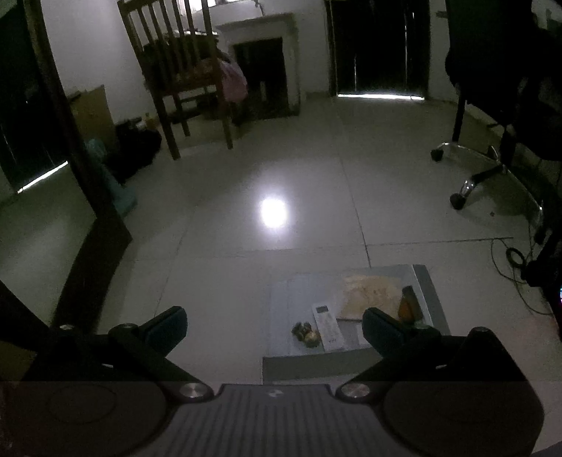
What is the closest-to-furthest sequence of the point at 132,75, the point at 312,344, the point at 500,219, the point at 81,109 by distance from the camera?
the point at 312,344 → the point at 500,219 → the point at 81,109 → the point at 132,75

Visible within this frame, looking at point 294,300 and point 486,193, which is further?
point 486,193

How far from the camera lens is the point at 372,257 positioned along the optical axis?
746 mm

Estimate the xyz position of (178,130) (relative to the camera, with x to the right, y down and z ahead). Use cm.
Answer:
(-66.6, -65.0, 164.1)

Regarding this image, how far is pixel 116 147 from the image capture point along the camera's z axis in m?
1.273

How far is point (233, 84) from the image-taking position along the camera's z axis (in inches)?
45.42

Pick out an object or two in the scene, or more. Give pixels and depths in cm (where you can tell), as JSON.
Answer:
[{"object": "mat", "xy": [431, 295], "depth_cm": 62.6}, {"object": "mirror", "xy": [38, 195]}]

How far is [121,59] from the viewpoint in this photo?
1502 mm

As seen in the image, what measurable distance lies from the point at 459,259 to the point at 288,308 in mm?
531

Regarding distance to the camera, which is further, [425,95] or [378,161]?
[425,95]

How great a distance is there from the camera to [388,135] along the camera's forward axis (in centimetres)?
130.7

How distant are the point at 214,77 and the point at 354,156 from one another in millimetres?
720

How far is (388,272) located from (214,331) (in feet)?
1.562

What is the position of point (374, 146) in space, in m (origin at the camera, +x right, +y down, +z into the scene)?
(0.443, -0.393, 1.222)

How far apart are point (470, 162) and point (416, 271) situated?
0.821 meters

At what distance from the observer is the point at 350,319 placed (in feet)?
1.978

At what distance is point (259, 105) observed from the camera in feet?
5.369

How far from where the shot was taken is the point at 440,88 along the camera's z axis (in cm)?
178.8
